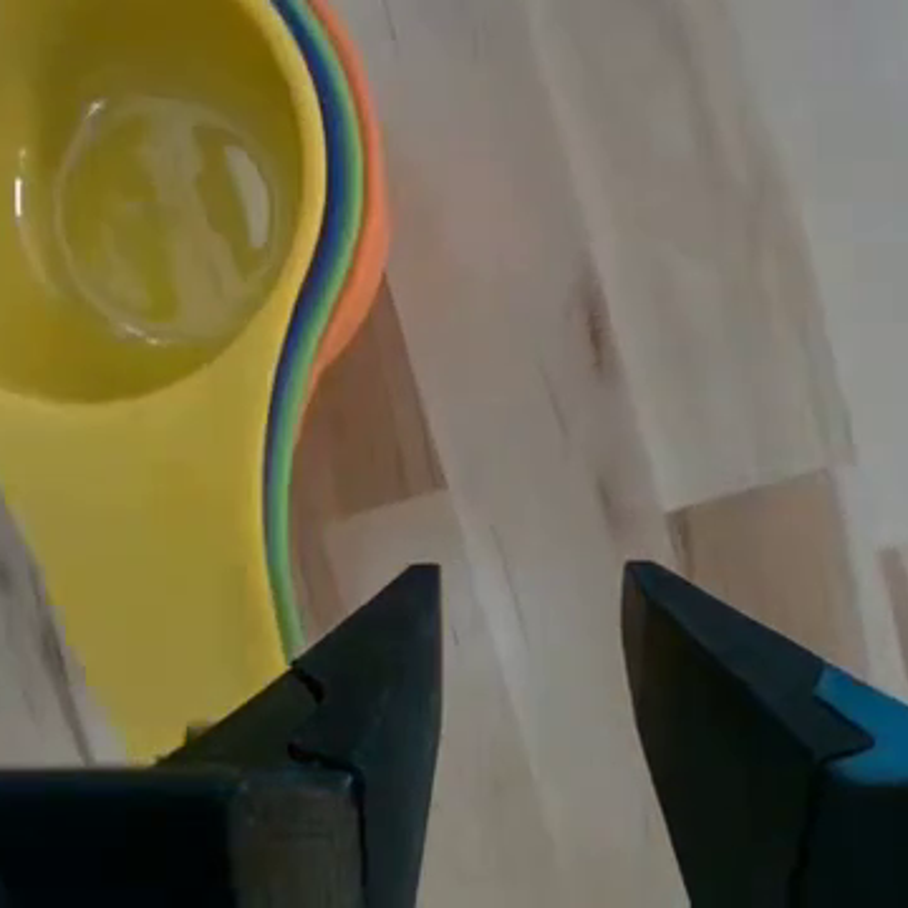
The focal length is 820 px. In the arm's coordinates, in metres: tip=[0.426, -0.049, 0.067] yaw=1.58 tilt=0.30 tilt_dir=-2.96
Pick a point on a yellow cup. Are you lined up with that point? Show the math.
Yellow cup: at (59, 197)
Going straight down, the gripper lands at: (530, 522)
Offset right in the image ~ -0.086 m
Offset up in the image ~ 0.063 m
Image right, in the arm's axes = (cos(yaw), sin(yaw)) = (cos(1.58), sin(1.58)) = (-0.009, 1.000)
Image up, in the arm's axes = (-sin(yaw), cos(yaw)) = (-1.000, -0.009)
Move = offset right * image right + offset up * image up = -0.086 * (-0.009, 1.000) + 0.063 * (-1.000, -0.009) = (-0.062, -0.087) m
Target = tip + move = (0.426, -0.049) + (-0.062, -0.087) = (0.364, -0.136) m
Distance to move = sqrt((-0.062)**2 + (-0.087)**2) = 0.107 m
Lined up (within 0.02 m)? 0.107 >= 0.02, so no
